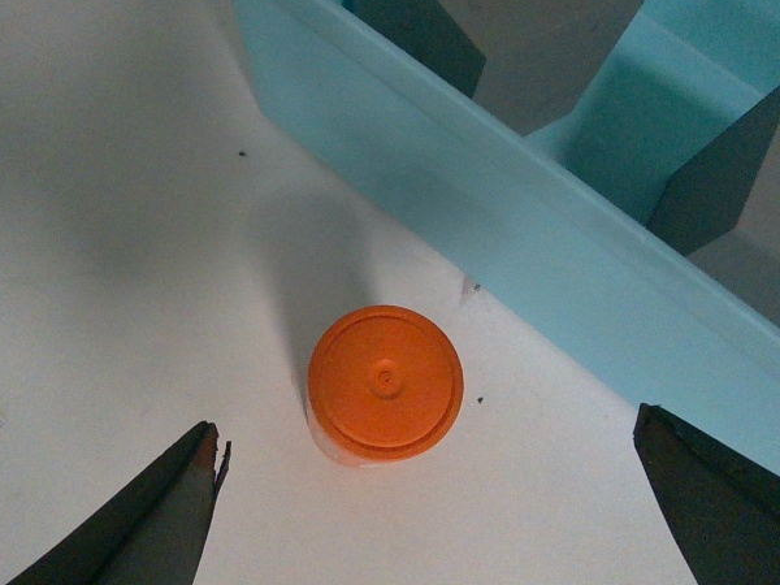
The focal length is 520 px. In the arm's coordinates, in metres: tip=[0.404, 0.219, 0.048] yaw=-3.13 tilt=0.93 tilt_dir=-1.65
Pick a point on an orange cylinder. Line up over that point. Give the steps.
Orange cylinder: at (384, 384)
Going straight down, the gripper lands at: (370, 457)
Offset right in the image ≈ 0.003 m
Offset up in the image ≈ 0.021 m
Image right, in the arm's axes = (cos(yaw), sin(yaw)) = (cos(-3.13), sin(-3.13)) = (-1.000, -0.012)
Image up, in the arm's axes = (-sin(yaw), cos(yaw)) = (0.012, -1.000)
Move = offset right * image right + offset up * image up = 0.003 * (-1.000, -0.012) + 0.021 * (0.012, -1.000) = (-0.003, -0.021) m
Goal = tip + move = (0.404, 0.219) + (-0.003, -0.021) = (0.401, 0.198) m
Distance to move = sqrt((-0.003)^2 + (-0.021)^2) = 0.021 m
Lined up to begin with (within 0.02 m)? 0.021 >= 0.02, so no
